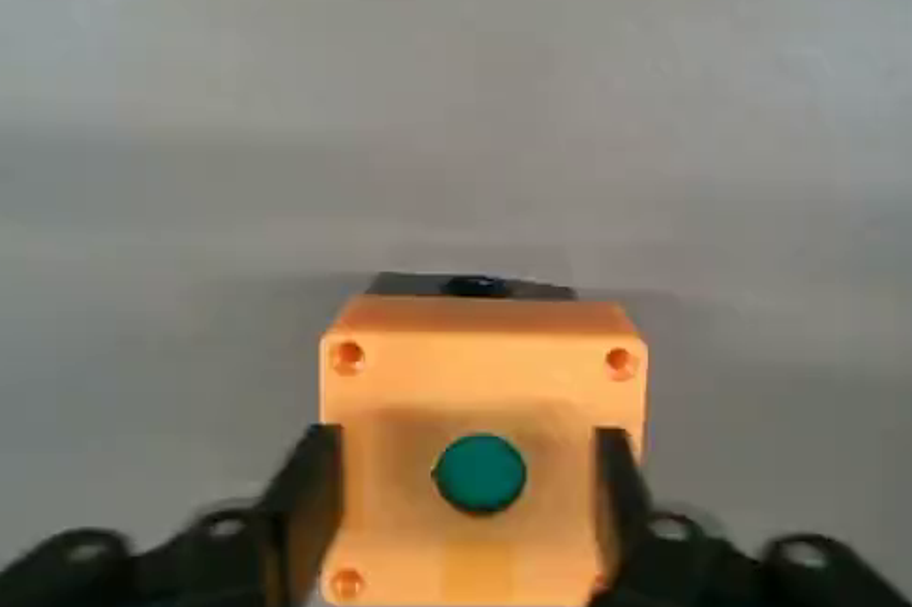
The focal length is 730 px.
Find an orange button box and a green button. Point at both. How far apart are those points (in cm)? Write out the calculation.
Orange button box: at (480, 407), depth ≈ 17.0 cm
Green button: at (480, 474), depth ≈ 17.2 cm
Offset in the image plane ≈ 1.6 cm
Depth offset = 17.2 - 17.0 = 0.2 cm
Total distance = sqrt(offset in the image plane^2 + depth offset^2) = sqrt(1.6^2 + 0.2^2) = 1.6 cm
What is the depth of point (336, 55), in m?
0.240
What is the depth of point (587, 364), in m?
0.170
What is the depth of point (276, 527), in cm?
11.1
